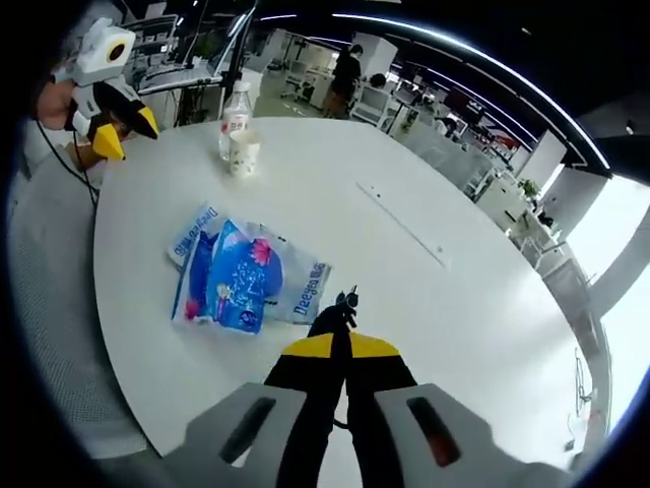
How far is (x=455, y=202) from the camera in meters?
0.72

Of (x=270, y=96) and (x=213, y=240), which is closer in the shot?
(x=213, y=240)

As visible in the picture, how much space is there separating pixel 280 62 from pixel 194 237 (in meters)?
5.52

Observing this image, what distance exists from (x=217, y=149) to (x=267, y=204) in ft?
0.77

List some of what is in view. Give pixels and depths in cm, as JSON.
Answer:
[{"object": "bottle", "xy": [234, 110], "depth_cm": 33.5}]

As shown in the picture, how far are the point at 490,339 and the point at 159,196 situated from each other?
0.69 metres

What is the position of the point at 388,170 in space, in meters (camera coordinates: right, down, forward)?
(0.173, -0.221, 0.673)

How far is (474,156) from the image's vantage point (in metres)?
2.40

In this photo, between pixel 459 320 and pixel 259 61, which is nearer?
pixel 459 320

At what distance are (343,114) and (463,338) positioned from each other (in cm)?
393.2

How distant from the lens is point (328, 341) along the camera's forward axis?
96 mm

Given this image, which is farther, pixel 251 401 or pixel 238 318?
pixel 238 318

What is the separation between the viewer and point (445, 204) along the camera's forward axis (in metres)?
0.66

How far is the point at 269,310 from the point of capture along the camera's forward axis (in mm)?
228

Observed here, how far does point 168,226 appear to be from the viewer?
252mm

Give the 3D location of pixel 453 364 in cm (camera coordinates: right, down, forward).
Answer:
(18.6, 20.2, 25.9)

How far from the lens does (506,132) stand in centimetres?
377.0

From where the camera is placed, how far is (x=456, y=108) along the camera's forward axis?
247.3 centimetres
